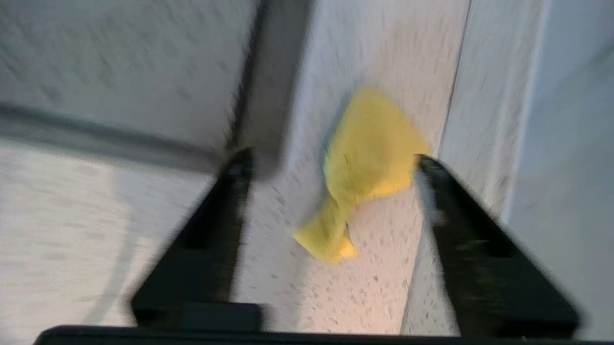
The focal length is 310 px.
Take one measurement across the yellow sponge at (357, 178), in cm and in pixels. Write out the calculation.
True size: about 11.1 cm
Edge pixels: (312, 255), (400, 108)
Apparent size = sqrt((400 - 312)^2 + (255 - 108)^2) = 171 px
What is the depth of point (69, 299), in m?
0.149
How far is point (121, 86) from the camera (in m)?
0.163
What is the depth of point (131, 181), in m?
0.158
